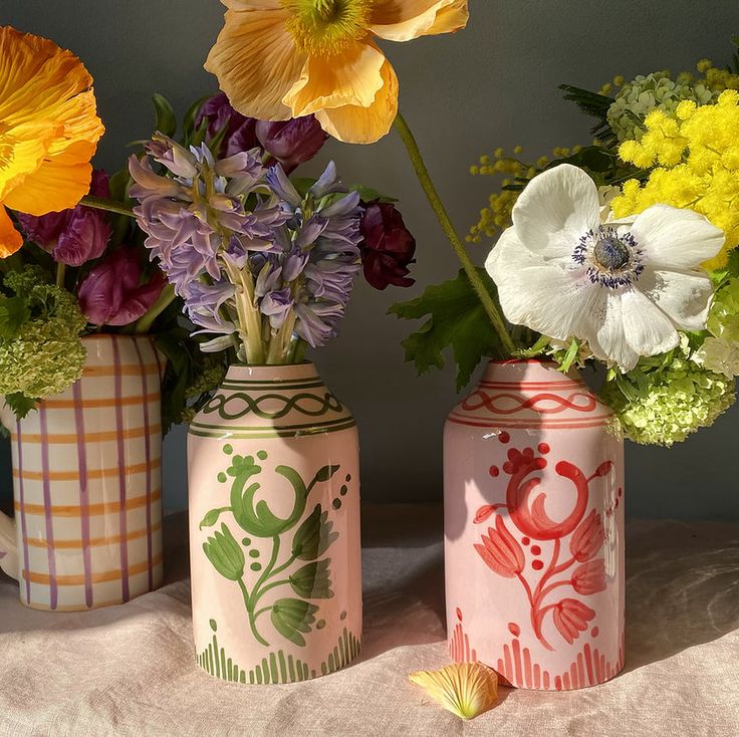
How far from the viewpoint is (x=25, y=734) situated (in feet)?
1.74

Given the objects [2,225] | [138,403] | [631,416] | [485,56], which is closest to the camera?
[2,225]

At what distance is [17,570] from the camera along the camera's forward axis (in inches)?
30.2

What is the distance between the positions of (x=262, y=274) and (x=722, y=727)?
419 mm

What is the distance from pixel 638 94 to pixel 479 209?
0.29 metres

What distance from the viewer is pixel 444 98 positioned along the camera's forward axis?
3.01ft

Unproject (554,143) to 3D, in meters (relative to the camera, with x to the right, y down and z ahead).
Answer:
(0.20, -0.25, 0.91)

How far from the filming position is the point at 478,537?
58cm

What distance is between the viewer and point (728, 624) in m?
0.66

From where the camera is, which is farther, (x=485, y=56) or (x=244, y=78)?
(x=485, y=56)

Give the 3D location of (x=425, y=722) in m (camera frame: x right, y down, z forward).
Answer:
(0.04, 0.23, 0.53)

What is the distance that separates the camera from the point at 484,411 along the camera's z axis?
0.59 m

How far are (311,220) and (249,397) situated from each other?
0.13 meters

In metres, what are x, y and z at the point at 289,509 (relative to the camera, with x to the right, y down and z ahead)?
(-0.06, 0.10, 0.58)

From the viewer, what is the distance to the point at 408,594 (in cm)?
75

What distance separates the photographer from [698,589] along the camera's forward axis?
74 centimetres

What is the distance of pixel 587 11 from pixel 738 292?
50 cm

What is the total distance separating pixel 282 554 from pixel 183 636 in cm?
15

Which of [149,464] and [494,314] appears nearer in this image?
[494,314]

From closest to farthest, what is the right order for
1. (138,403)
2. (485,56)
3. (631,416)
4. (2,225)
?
(2,225) < (631,416) < (138,403) < (485,56)

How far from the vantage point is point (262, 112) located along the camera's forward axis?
1.80ft

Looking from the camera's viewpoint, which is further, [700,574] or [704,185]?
[700,574]

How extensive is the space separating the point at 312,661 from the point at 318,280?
0.89 ft
